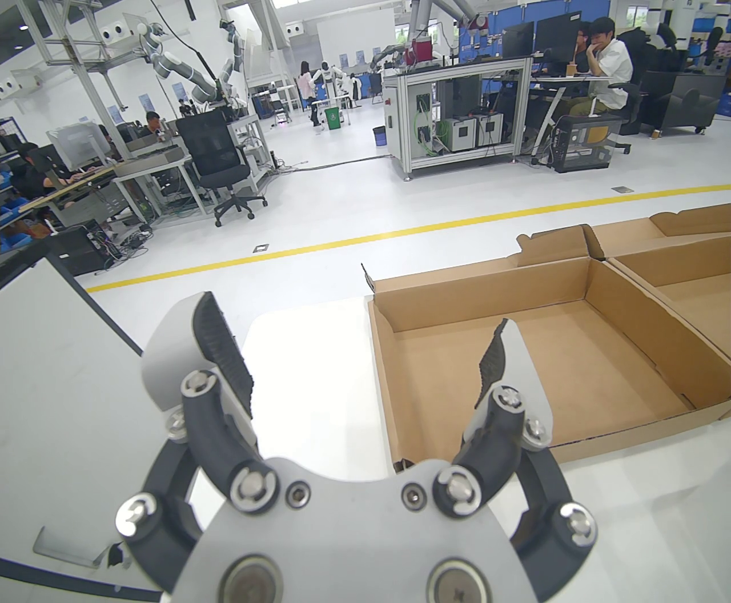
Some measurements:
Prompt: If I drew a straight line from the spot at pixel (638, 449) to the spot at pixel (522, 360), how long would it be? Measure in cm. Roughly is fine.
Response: About 28 cm, straight-line.

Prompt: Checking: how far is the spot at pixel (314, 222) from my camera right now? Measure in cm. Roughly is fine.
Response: Somewhere near 259 cm.

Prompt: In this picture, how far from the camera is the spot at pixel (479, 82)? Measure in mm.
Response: Around 2999 mm.

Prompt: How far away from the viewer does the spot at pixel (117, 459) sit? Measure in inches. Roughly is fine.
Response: 17 in or so.

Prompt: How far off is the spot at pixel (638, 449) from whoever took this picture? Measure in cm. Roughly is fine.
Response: Roughly 24 cm.

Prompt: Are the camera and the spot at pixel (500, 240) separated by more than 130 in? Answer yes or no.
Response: No.

